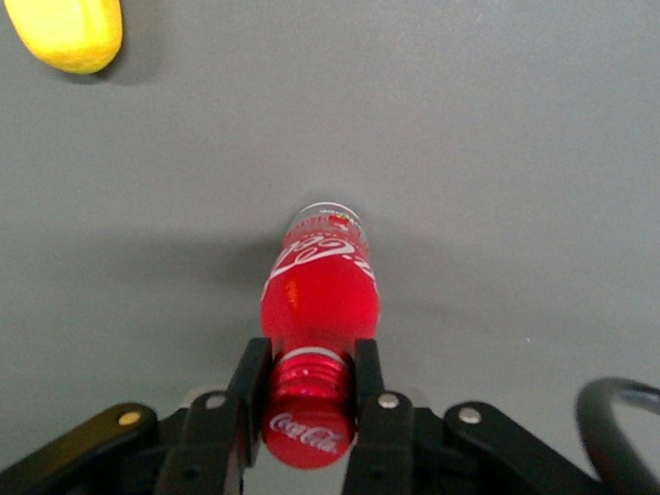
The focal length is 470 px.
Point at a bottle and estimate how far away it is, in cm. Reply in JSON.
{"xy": [320, 295], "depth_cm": 17.2}
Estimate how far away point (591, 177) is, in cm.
30.5
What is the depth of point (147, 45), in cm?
28.2
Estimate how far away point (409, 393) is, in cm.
33.6
